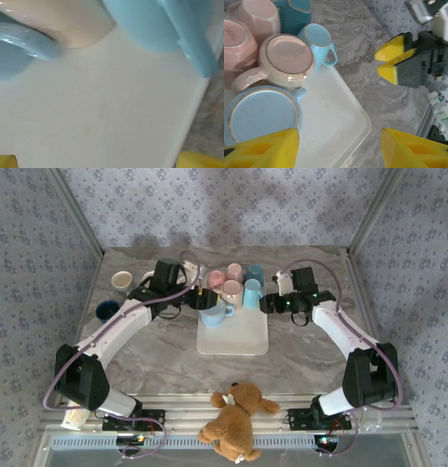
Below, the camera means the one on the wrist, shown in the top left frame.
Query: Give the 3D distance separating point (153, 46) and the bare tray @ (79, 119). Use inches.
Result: 3.7 inches or so.
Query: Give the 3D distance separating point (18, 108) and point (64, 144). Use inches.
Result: 2.5 inches or so.
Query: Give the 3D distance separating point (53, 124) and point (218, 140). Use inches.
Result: 5.7 inches or so.
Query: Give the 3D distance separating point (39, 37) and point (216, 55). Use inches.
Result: 5.6 inches or so.
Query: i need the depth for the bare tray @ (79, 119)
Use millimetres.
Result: Roughly 253 millimetres.
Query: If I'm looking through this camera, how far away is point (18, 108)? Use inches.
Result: About 10.8 inches from the camera.
